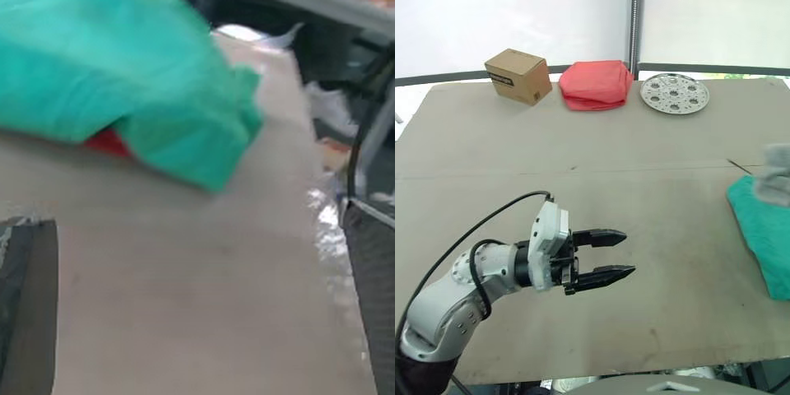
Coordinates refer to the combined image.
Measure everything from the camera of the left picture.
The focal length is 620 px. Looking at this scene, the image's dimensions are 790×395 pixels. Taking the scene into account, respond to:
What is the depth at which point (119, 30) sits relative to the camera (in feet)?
1.387

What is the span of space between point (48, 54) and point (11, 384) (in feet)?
1.021

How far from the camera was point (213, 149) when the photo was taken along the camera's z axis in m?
0.376

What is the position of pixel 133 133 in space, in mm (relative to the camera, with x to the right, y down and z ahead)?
(-36, -36, 349)

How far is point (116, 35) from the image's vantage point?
41.1 centimetres

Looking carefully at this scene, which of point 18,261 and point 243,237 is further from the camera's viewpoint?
point 243,237

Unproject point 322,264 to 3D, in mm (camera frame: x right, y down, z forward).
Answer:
(71, 38, 366)

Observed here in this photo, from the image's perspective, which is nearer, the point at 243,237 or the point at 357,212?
the point at 357,212

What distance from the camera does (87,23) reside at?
0.412 metres

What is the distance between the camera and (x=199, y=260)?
0.336 meters

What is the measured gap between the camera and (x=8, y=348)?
63 millimetres

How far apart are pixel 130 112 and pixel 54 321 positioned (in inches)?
10.11

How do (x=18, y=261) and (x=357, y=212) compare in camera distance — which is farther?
(x=357, y=212)

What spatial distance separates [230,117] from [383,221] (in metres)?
0.299

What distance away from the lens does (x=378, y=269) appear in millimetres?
89

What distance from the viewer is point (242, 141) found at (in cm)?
38.5

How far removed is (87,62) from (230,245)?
133 mm
